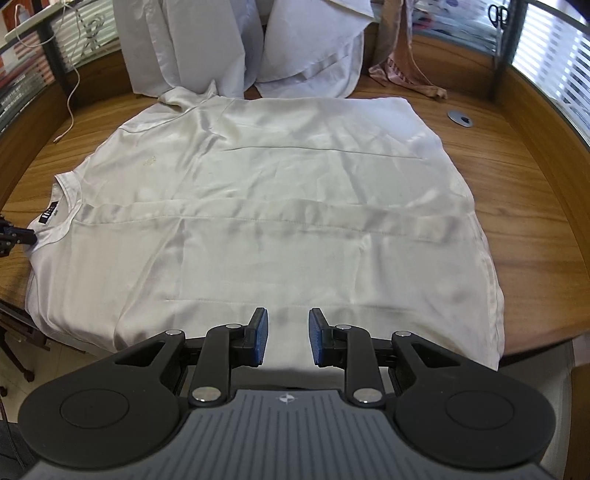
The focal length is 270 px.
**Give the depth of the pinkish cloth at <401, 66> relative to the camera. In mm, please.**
504

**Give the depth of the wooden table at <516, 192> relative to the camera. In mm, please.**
351

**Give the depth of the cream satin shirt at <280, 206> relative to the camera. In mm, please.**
337

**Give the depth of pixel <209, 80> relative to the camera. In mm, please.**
462

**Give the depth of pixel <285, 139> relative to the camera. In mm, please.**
411

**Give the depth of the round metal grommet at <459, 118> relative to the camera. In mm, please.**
462

